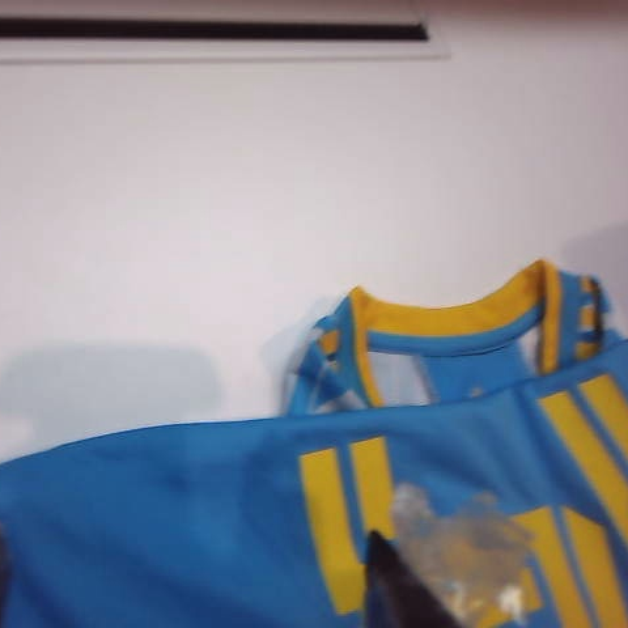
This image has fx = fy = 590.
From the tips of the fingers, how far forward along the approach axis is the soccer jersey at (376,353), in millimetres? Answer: Around 176 millimetres forward.
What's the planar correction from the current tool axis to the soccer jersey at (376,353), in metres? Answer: Move the gripper 0.072 metres right and 0.075 metres down.
